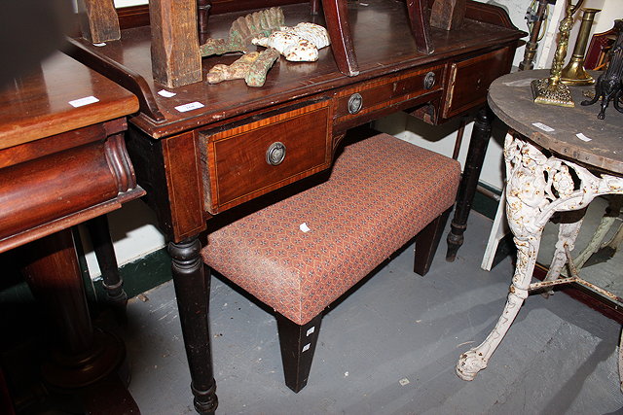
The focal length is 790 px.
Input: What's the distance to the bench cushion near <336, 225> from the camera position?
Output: Around 2.25 meters
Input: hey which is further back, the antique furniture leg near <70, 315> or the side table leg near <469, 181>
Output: The side table leg
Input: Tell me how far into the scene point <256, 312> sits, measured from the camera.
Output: Around 2.72 meters
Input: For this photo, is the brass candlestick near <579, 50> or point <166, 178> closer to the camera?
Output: Point <166, 178>
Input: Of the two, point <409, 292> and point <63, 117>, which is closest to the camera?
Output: Point <63, 117>
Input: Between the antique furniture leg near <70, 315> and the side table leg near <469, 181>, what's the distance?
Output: Around 1.44 meters
